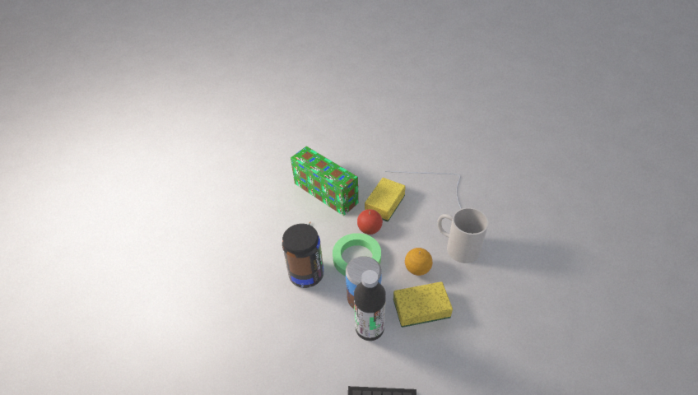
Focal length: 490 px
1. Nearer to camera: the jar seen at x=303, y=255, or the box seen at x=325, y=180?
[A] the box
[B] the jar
B
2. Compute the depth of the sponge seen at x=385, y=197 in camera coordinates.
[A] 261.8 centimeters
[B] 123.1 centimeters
B
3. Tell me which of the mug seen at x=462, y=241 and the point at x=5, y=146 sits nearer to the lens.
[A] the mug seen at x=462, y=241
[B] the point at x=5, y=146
A
